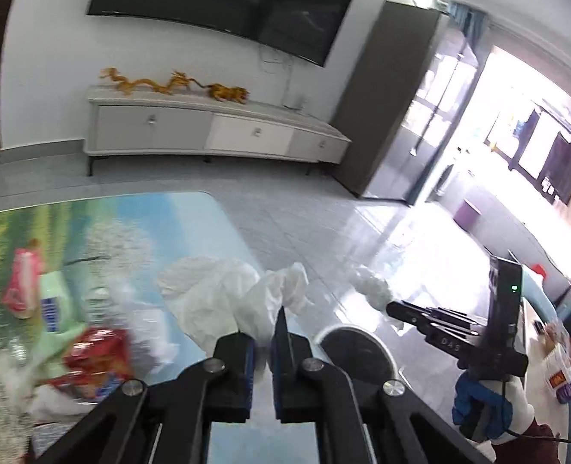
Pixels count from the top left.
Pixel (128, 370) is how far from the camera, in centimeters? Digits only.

14.8

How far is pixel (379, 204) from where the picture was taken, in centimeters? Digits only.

223.9

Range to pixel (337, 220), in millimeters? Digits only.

1646

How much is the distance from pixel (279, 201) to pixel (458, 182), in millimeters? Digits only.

3375

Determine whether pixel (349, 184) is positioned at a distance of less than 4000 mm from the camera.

Yes.

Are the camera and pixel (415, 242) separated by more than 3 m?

No.

